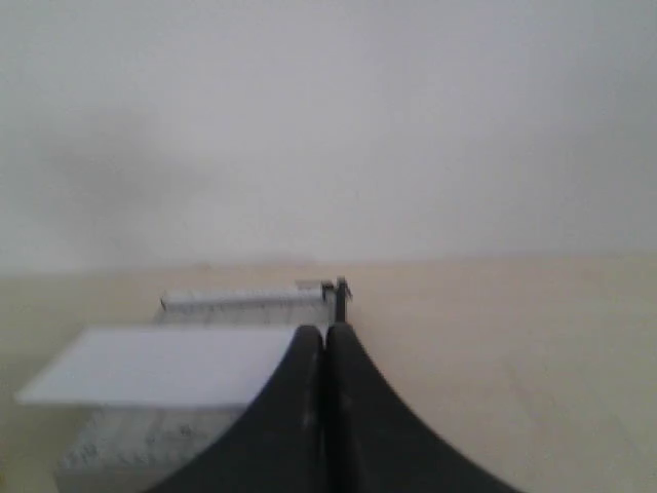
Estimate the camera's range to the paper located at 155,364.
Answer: 42.4 cm.
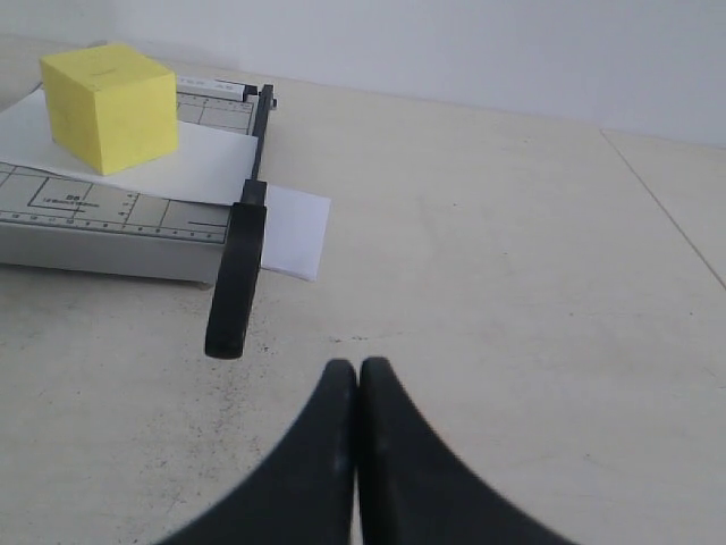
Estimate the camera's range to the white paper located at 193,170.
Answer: 40.1 cm.
